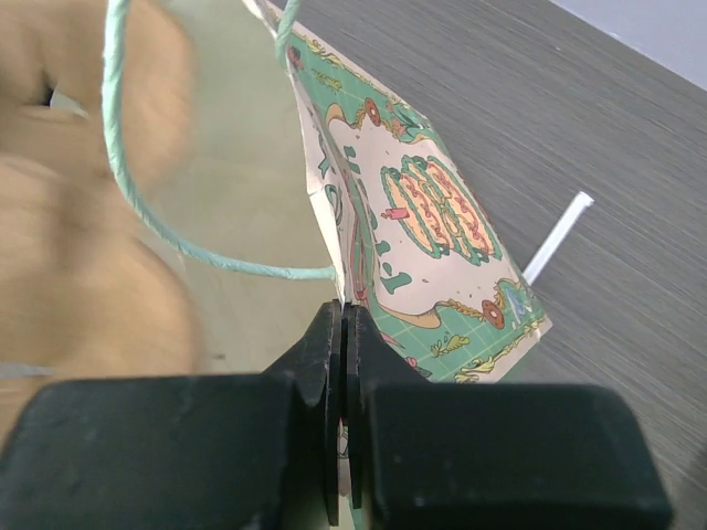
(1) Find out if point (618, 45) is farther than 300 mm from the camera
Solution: Yes.
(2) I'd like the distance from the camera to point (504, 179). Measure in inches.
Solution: ~16.6 in.
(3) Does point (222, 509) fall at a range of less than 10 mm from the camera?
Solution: No.
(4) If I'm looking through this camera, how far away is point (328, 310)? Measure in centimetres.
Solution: ~13.4 cm.
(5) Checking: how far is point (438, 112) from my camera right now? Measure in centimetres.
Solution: ~44.0 cm.
